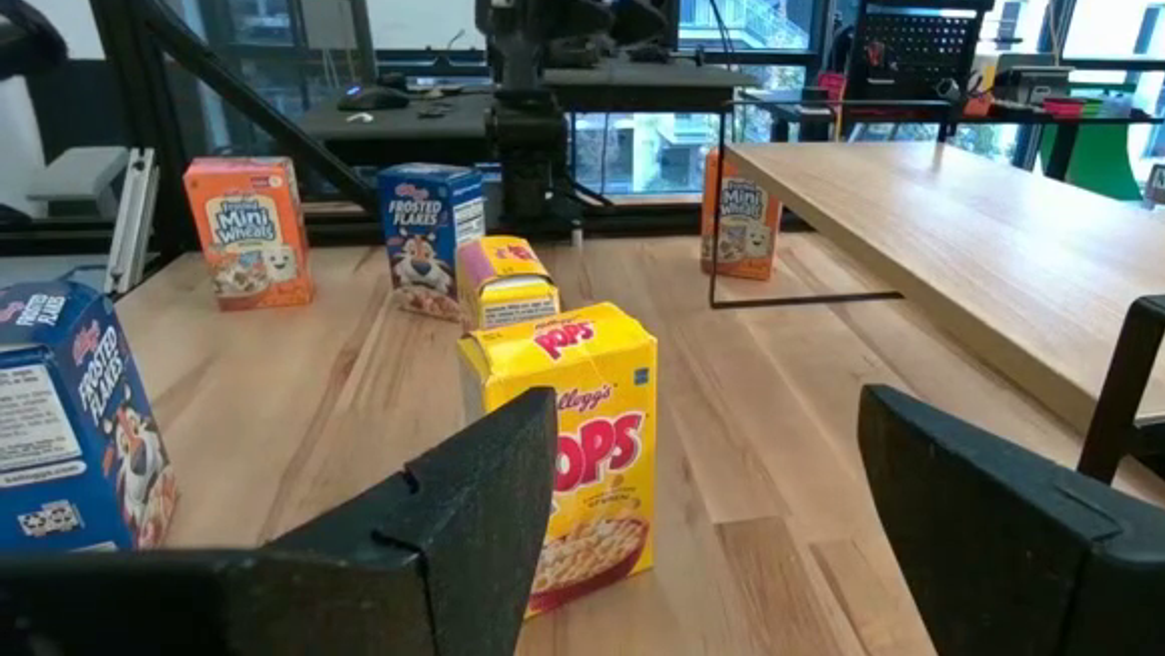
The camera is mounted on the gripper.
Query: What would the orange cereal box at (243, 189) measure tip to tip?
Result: My estimate is 13 cm.
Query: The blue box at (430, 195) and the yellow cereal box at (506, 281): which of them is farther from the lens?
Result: The farther one is the blue box.
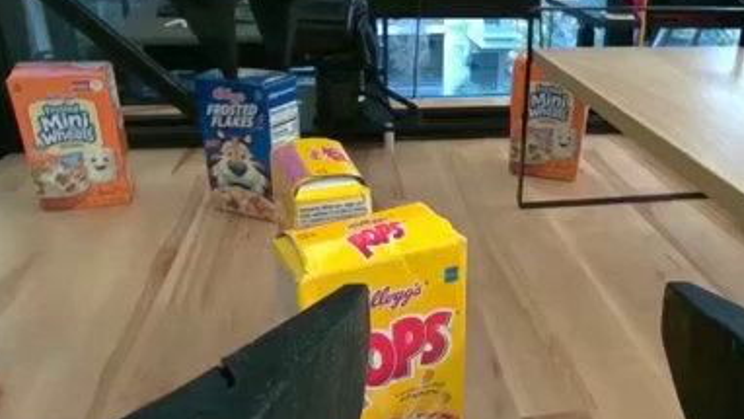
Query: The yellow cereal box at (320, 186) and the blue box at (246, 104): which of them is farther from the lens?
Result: The farther one is the blue box.
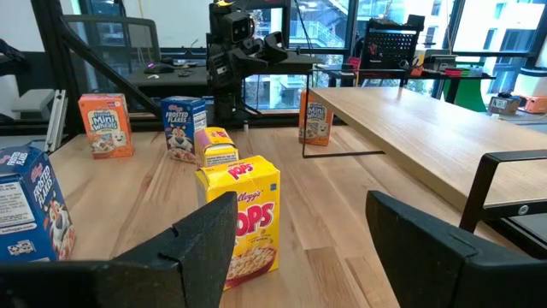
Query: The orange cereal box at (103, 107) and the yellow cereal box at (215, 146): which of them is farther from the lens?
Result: The farther one is the orange cereal box.
